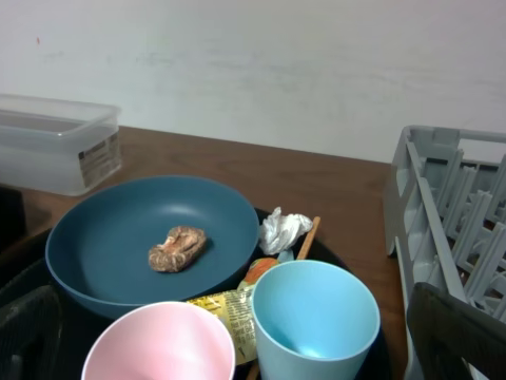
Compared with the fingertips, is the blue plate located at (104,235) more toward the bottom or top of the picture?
top
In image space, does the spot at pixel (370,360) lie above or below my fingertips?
below
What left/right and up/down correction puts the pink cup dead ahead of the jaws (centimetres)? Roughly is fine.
left: 4cm, down: 10cm
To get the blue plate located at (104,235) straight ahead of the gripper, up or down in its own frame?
down
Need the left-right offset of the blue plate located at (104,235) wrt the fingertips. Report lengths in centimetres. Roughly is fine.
left: 15cm
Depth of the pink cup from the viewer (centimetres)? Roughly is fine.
21cm
